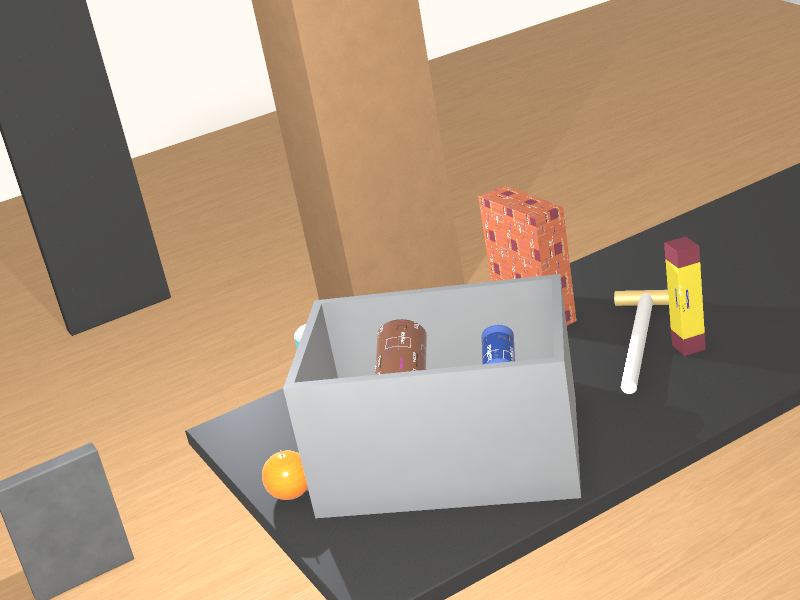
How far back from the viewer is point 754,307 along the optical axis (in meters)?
2.020

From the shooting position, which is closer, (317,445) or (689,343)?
(317,445)

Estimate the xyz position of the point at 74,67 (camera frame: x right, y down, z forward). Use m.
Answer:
(-1.093, -0.781, 3.955)

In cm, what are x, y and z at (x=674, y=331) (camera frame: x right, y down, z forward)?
(44.9, 5.2, 192.8)

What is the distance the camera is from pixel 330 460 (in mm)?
1645

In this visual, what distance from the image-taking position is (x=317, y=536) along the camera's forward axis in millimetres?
1656

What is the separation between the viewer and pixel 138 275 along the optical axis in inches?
169.41

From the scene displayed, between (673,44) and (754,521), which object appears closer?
(754,521)

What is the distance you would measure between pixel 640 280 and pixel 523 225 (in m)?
0.310

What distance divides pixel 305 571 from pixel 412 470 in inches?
7.92

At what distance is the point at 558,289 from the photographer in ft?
5.643

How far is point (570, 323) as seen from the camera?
207.6 cm

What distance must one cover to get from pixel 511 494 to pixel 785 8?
5522mm

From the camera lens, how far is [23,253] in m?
5.083

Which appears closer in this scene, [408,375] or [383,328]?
[408,375]

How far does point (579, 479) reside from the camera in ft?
5.377

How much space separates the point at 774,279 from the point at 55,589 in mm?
1873
